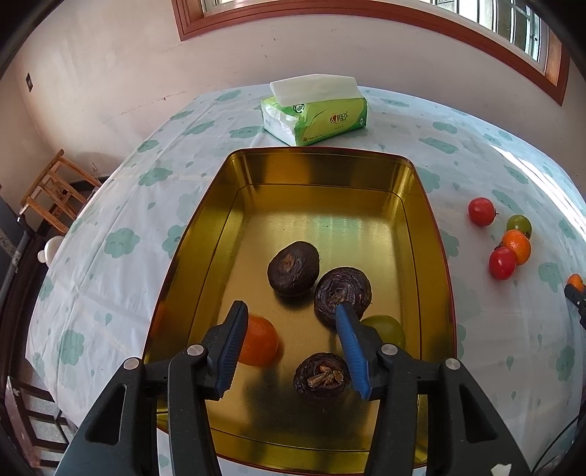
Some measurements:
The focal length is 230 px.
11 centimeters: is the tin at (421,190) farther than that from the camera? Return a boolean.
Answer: true
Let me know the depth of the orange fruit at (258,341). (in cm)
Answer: Roughly 12.5 centimeters.
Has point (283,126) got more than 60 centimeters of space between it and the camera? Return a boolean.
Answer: false
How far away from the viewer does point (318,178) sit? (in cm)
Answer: Point (318,178) sits about 22.1 centimeters away.
